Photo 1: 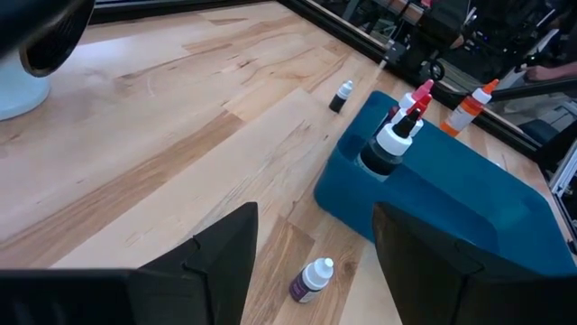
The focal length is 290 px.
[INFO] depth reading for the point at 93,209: 203 mm
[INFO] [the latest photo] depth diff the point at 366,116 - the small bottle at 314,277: 201 mm
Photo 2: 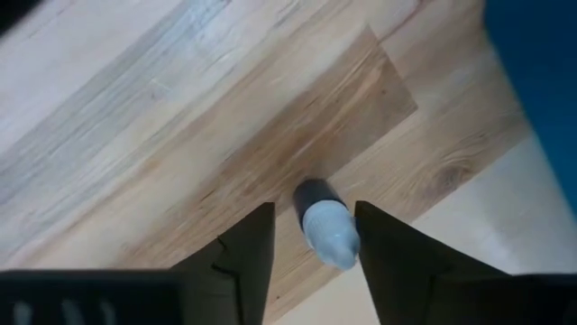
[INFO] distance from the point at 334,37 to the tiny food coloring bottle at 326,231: 73 mm
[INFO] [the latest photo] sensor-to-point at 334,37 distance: 112 mm
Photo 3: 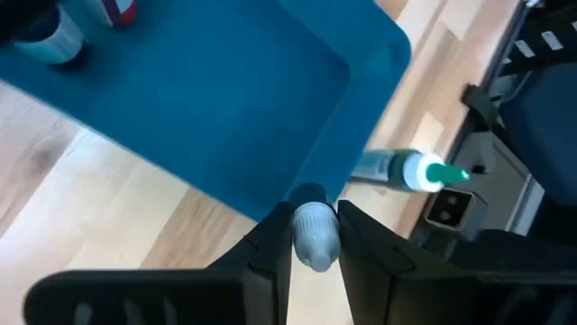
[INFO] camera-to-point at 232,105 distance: 250 mm
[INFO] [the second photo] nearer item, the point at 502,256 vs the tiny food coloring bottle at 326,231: The tiny food coloring bottle at 326,231
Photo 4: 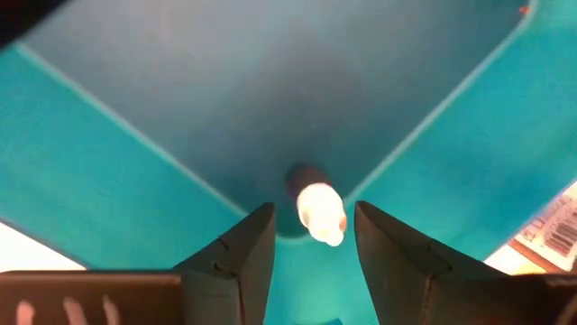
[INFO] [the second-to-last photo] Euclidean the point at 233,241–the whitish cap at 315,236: 182 mm
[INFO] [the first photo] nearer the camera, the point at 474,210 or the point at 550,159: The point at 474,210
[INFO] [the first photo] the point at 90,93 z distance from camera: 275 mm
